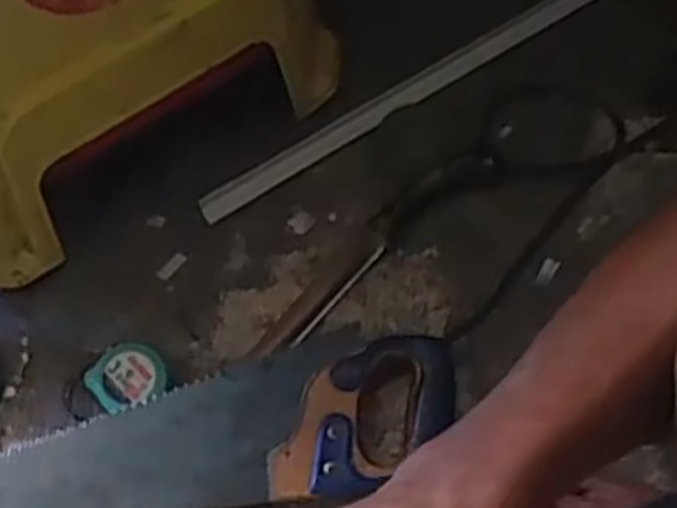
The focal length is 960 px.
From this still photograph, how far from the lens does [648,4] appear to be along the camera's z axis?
0.902 m

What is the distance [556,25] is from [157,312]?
442 millimetres

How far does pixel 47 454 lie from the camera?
655mm

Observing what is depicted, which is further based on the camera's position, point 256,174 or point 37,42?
point 256,174

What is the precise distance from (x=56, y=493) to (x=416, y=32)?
0.482 metres

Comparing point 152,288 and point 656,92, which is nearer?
point 152,288

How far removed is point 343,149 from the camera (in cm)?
81.9

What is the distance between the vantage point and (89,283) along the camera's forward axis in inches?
29.25

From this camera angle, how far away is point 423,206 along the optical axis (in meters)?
0.771

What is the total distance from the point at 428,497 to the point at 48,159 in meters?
0.418

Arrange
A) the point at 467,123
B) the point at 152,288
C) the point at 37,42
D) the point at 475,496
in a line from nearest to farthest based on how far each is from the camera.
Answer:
the point at 475,496 → the point at 37,42 → the point at 152,288 → the point at 467,123

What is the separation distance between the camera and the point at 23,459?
653mm

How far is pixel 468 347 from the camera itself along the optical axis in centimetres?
73.6

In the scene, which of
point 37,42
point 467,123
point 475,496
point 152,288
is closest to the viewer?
point 475,496

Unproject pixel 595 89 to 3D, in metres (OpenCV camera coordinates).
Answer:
(0.218, -0.138, 0.857)

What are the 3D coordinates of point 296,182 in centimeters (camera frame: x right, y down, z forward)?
(-3.6, -5.7, 79.4)

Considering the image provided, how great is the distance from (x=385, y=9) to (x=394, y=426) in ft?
1.130

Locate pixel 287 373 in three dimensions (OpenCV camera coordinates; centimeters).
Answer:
(-3.7, 8.6, 68.0)

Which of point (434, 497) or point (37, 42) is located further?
point (37, 42)

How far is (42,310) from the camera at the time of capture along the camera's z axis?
2.391 ft

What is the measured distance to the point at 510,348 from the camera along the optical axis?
2.409 ft

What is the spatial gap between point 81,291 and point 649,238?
45.8 cm

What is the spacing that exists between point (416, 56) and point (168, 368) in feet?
1.173
